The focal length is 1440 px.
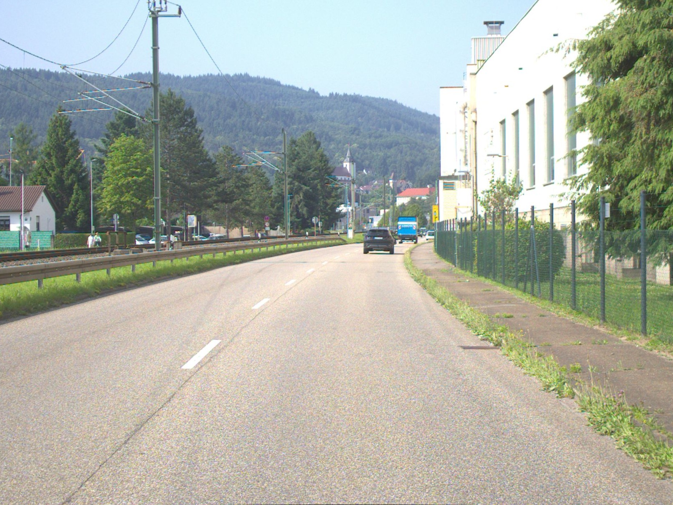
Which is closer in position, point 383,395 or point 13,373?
point 383,395

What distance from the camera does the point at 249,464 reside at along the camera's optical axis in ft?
31.0

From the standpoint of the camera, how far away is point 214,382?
1437cm

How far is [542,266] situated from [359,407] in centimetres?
1732

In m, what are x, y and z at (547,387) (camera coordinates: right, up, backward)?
(2.10, -1.33, -14.32)

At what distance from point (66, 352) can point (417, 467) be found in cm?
893

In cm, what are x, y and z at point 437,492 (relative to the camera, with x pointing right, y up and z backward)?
(60, -140, -848)

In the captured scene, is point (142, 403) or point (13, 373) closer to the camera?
point (142, 403)

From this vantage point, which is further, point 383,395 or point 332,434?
point 383,395

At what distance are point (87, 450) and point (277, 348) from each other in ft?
28.4

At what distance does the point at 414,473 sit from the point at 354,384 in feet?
17.2

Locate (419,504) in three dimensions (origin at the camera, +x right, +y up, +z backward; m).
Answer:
(0.46, -1.39, -8.02)

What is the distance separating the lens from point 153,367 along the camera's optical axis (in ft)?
51.4

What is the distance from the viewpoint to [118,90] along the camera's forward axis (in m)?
64.5

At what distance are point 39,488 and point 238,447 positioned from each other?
2.00m

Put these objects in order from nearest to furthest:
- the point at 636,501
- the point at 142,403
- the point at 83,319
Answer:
the point at 636,501 → the point at 142,403 → the point at 83,319

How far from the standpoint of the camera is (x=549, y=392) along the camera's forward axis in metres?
13.8

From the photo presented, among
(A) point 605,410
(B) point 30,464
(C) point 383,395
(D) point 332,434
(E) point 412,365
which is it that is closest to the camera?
(B) point 30,464

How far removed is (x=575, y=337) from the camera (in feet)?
62.6

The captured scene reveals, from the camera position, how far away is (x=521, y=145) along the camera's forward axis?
7336cm

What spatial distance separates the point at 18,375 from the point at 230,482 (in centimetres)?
652

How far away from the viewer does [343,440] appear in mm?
10542

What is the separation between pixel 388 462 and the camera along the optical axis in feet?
31.4
